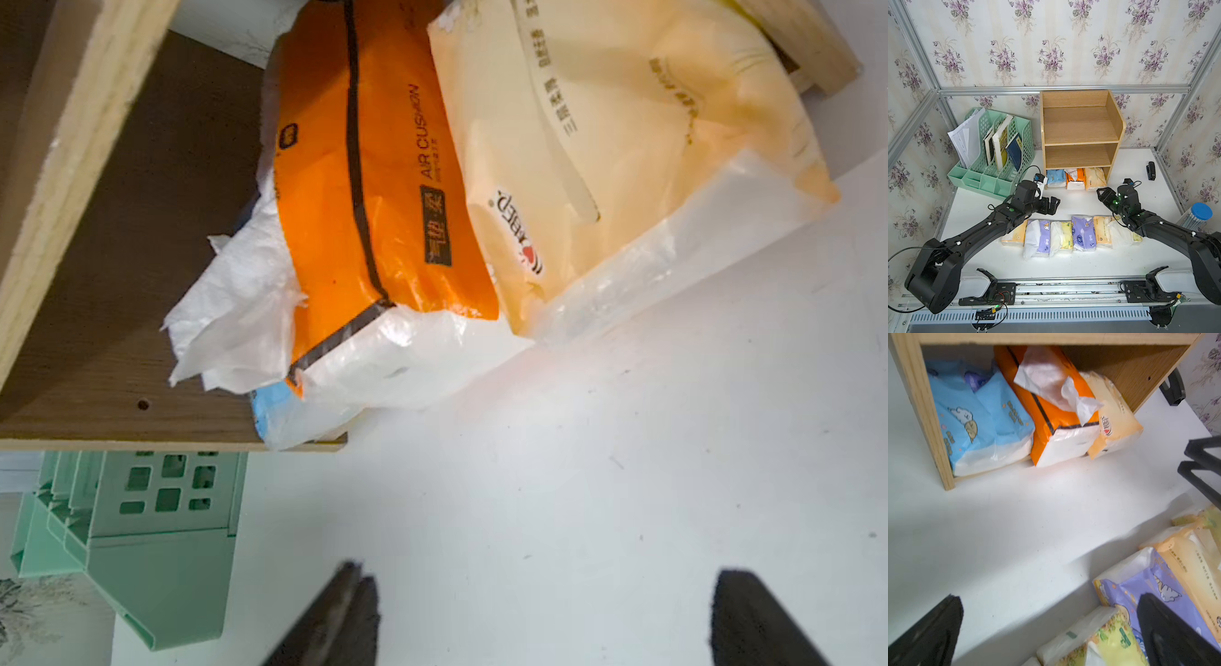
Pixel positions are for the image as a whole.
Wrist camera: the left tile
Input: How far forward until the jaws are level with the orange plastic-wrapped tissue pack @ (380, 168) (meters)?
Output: 0.124 m
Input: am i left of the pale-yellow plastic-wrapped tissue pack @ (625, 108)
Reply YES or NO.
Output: YES
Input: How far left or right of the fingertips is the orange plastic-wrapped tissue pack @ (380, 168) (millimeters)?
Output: left by 49 mm
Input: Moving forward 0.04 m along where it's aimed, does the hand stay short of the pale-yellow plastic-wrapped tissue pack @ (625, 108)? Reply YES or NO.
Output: YES
